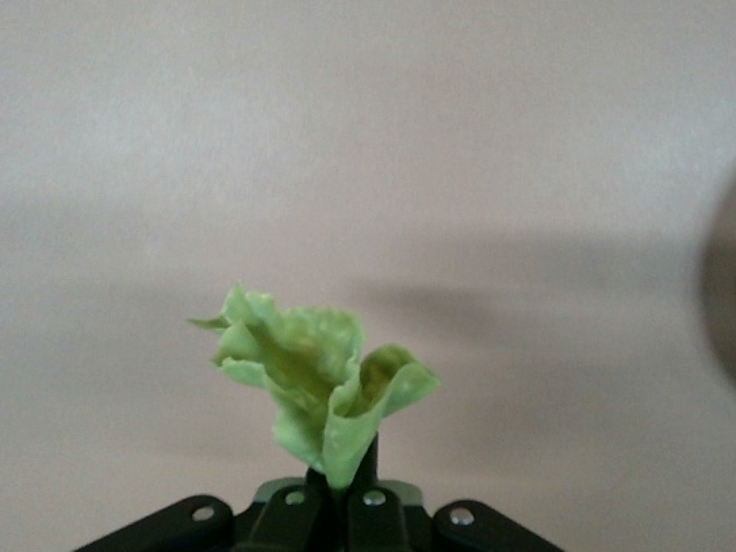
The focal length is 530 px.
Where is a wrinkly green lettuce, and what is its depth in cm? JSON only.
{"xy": [299, 352], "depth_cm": 14.0}
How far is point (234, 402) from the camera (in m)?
0.315
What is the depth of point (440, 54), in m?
0.281
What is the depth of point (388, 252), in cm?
29.8
